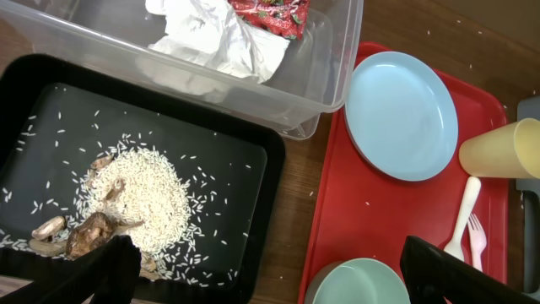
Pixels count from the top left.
The left-right offset of the food scraps near (x=134, y=198) with respect to the end effector is 5 inches to the left.
Looking down the gripper's axis, the fingertips are behind the food scraps near (x=134, y=198) by 6 inches.
